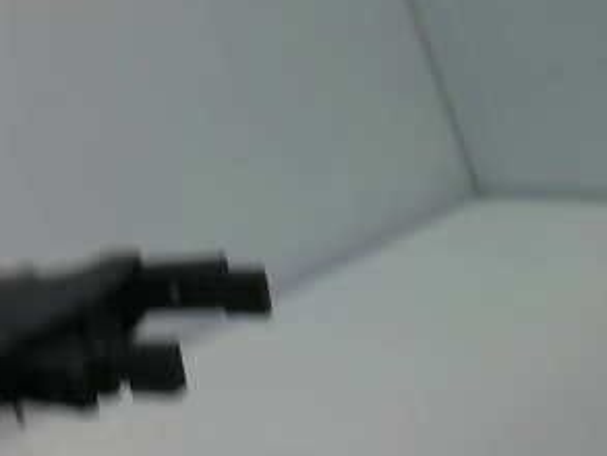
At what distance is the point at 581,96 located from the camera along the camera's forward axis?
810 millimetres

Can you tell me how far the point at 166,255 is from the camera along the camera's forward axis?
0.89 m

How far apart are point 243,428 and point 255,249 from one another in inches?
9.69

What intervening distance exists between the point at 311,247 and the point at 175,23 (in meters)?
0.19

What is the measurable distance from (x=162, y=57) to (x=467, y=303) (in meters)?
0.29

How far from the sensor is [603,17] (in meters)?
0.76

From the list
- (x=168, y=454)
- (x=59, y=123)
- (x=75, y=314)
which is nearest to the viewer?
(x=75, y=314)

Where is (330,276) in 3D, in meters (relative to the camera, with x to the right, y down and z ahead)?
(0.020, 0.036, 0.927)

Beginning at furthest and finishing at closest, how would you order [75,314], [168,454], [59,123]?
[59,123], [168,454], [75,314]

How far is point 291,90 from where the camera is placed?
91.8 centimetres

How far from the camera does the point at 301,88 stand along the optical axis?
36.26 inches

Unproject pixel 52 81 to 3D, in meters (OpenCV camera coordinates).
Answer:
(-0.167, -0.098, 0.850)

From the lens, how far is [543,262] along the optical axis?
0.77 meters

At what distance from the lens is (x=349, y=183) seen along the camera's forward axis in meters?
0.94

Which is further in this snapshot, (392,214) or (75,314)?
(392,214)

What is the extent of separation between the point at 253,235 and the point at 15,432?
0.21m

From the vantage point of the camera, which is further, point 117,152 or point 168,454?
point 117,152

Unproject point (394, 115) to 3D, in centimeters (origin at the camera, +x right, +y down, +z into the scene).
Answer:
(6.9, -8.6, 95.3)

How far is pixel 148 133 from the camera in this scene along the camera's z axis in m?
0.88

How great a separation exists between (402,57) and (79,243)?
0.28 meters

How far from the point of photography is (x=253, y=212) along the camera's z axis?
2.997ft

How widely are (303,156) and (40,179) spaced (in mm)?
190

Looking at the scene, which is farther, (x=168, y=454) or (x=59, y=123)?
(x=59, y=123)
